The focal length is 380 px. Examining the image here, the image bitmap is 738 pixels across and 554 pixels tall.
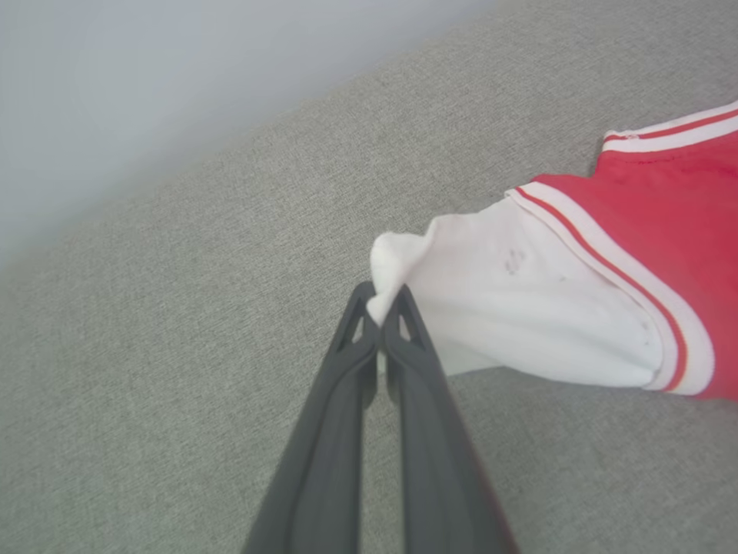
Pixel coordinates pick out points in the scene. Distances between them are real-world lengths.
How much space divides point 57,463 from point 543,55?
388 mm

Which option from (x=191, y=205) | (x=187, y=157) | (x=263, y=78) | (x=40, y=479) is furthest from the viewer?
(x=187, y=157)

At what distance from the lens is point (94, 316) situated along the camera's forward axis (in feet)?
0.796

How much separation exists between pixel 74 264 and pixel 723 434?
38.4cm

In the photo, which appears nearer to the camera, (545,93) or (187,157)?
(545,93)

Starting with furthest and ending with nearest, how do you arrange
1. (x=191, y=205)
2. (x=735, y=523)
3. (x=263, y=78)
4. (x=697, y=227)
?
1. (x=263, y=78)
2. (x=191, y=205)
3. (x=697, y=227)
4. (x=735, y=523)

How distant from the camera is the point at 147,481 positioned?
0.630ft

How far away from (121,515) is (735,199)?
1.118 ft

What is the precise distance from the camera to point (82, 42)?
12.05 inches

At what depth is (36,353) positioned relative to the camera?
0.798ft

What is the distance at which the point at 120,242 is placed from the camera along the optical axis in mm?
268

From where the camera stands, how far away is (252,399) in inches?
7.67

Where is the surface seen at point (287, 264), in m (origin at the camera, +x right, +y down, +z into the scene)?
(-0.047, -0.008, 0.222)

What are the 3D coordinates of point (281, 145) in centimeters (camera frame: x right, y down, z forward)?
(-6.3, -9.5, 27.4)

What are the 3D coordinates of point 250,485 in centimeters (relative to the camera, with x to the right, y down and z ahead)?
(-5.5, 9.7, 18.0)

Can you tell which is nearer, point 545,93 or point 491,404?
point 491,404

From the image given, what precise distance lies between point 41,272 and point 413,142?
279 mm

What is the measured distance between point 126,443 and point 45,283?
0.146 m

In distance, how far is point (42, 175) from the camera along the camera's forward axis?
383mm

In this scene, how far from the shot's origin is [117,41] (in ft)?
1.034

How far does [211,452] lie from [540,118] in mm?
262

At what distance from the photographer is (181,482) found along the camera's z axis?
188mm

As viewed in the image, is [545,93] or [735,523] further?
[545,93]
